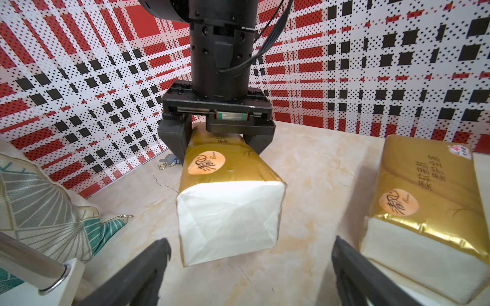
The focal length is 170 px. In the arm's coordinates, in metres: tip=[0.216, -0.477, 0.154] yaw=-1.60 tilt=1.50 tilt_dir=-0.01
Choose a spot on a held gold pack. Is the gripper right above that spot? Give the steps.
Held gold pack: at (230, 169)
Going straight down, the gripper lands: below the image
Error right in the image: about -0.009 m
Error up in the image: about 0.049 m
Image right, in the arm's axes = (cos(yaw), sin(yaw)) = (cos(-1.60), sin(-1.60)) = (-0.029, -1.000)
Image up, in the arm's axes = (-sin(yaw), cos(yaw)) = (1.000, -0.029)
Move = error right * image right + error up * image up = -0.009 * (-0.029, -1.000) + 0.049 * (1.000, -0.029) = (0.049, 0.008) m
New position = tip + move = (0.216, -0.477) + (0.049, 0.008) = (0.265, -0.469) m
Distance to move = sqrt(0.049^2 + 0.008^2) = 0.050 m
Lined up (within 0.02 m)? 0.050 >= 0.02, so no
